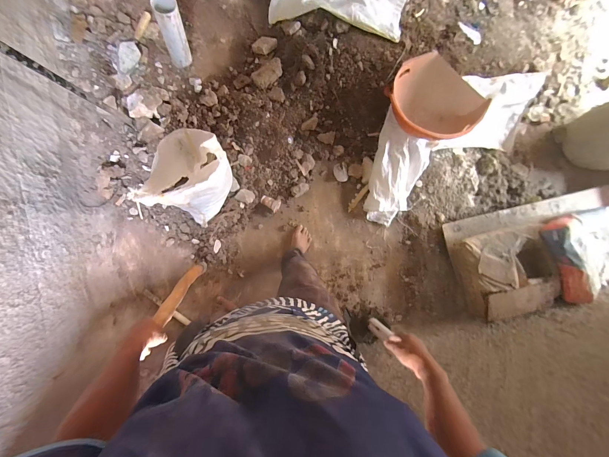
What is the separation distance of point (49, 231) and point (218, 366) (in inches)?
38.84

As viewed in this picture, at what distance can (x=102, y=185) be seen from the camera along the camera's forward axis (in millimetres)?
1132

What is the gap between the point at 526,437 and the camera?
67.0 centimetres

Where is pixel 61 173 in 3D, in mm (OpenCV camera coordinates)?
(-895, -204, 1008)

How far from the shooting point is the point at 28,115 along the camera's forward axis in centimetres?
88.6

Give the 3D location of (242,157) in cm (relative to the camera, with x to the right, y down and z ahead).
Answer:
(-29.1, -33.1, 127.3)

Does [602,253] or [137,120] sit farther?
[602,253]

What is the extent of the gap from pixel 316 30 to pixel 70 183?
1.185m

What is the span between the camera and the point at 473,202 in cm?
144.4

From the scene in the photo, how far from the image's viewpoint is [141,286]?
1204 mm

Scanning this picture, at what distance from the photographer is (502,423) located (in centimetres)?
71.7

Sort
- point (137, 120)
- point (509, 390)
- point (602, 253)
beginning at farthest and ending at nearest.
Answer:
point (602, 253), point (137, 120), point (509, 390)

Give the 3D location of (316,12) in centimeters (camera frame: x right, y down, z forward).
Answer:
(5.2, -93.8, 118.6)

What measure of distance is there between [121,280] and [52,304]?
12.69 inches

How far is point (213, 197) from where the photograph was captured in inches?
41.16

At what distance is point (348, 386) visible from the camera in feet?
0.803

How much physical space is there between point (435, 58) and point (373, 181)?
576 millimetres

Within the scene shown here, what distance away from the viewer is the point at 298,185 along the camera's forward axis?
1313 mm

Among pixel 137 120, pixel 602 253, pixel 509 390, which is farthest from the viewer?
pixel 602 253

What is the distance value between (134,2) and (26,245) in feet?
3.445

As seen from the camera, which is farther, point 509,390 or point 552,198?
point 552,198

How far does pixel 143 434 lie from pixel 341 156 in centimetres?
133.0

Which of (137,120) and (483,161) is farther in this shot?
(483,161)
